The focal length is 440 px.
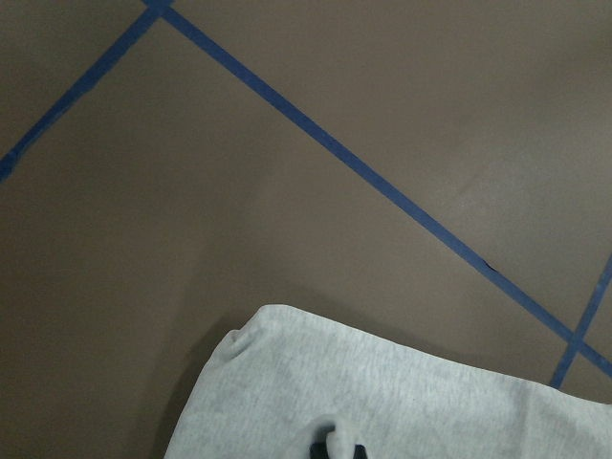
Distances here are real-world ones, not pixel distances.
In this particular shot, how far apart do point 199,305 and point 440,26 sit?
0.922 feet

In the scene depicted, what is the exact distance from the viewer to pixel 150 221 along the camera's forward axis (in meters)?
0.283

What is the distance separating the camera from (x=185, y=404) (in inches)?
10.81

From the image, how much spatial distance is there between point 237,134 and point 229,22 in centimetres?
8.0

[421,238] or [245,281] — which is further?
[421,238]

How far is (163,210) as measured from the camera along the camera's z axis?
286mm

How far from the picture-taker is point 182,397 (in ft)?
0.902

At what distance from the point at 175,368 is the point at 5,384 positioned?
0.094 metres

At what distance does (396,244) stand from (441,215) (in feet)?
0.142

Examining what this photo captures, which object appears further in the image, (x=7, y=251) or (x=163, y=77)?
(x=163, y=77)

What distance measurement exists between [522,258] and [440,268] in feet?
0.235

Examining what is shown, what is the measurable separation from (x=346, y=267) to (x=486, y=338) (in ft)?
0.397

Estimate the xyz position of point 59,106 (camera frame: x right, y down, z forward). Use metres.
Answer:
(-0.155, -0.079, 0.279)

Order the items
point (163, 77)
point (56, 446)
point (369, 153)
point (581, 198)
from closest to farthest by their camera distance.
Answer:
point (56, 446) < point (163, 77) < point (369, 153) < point (581, 198)

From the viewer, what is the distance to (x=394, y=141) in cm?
33.1

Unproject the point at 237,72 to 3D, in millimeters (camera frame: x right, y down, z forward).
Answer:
(-48, -111, 309)

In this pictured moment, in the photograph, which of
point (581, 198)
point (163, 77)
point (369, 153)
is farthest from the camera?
point (581, 198)

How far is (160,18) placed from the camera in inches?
11.83

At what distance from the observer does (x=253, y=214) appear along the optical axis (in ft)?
0.983

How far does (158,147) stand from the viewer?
290 millimetres

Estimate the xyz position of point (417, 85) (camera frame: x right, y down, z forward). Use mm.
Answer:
(85, -112, 341)

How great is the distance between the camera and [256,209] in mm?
301
